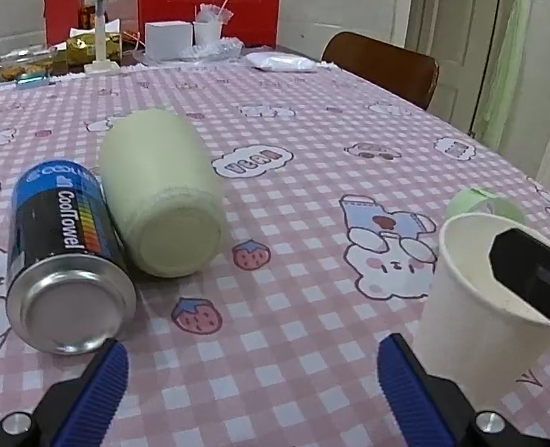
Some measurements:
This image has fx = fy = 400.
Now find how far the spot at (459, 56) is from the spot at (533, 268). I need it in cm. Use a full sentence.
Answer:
The distance separating the spot at (533, 268) and the spot at (459, 56) is roughly 235.5 centimeters.
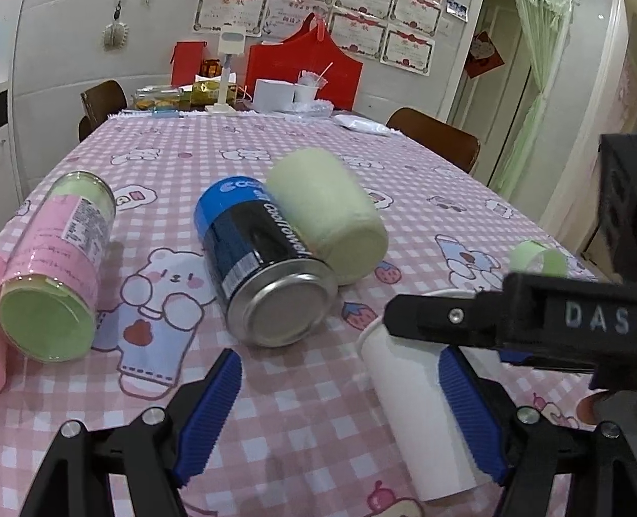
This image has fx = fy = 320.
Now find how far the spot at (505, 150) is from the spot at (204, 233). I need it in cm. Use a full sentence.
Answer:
The distance separating the spot at (204, 233) and the spot at (505, 150) is roughly 236.1 centimeters.
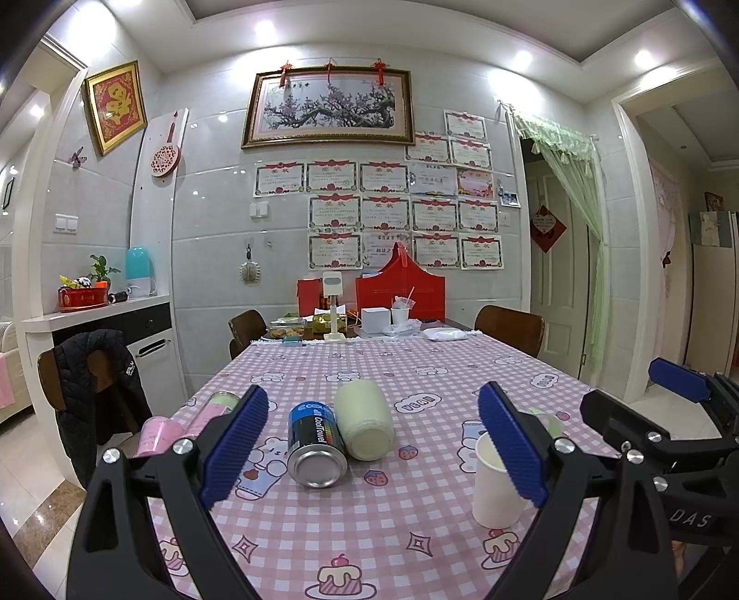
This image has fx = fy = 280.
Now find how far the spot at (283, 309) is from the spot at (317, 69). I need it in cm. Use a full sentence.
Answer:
The distance separating the spot at (317, 69) and the spot at (283, 309) is roughly 146.7 centimeters.
